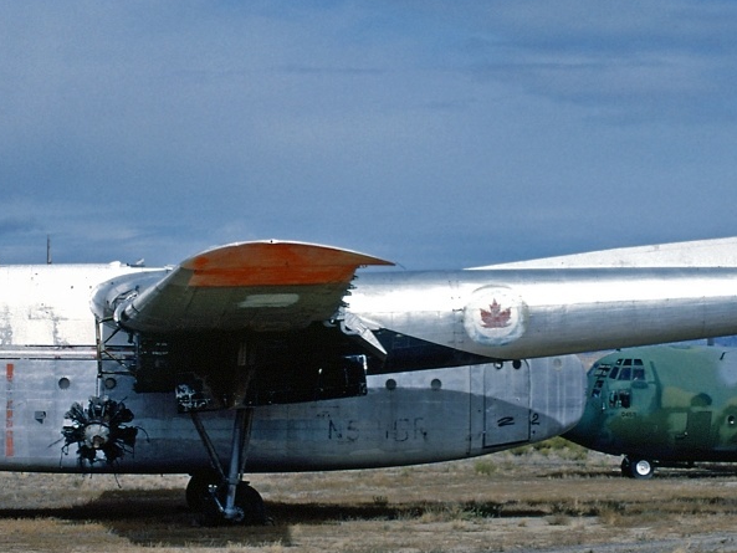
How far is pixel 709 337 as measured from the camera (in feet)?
77.6

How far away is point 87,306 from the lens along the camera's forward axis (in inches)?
898

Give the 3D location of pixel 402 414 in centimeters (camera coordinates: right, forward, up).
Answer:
(62, 2401, -256)

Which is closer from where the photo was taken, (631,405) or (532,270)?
(532,270)

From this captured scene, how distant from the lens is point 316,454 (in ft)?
77.1

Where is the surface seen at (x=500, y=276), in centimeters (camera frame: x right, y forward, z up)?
(229, 2268, -1)

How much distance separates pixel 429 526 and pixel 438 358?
3.25 metres

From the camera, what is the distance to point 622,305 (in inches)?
878

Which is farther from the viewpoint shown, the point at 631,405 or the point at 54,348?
the point at 631,405

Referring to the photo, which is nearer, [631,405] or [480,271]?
[480,271]

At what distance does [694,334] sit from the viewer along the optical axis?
2269cm

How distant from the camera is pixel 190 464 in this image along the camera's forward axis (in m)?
23.1

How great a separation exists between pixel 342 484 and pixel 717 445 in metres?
10.6

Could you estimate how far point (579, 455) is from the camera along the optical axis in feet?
178

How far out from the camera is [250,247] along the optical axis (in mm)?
16761

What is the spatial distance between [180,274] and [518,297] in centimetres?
691

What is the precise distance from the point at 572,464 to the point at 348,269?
106ft

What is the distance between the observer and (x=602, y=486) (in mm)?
33988

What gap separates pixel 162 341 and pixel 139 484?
16823 millimetres

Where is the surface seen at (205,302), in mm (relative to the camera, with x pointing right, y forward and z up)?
(-2421, 19246, -391)

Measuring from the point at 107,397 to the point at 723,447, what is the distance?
20.2 m
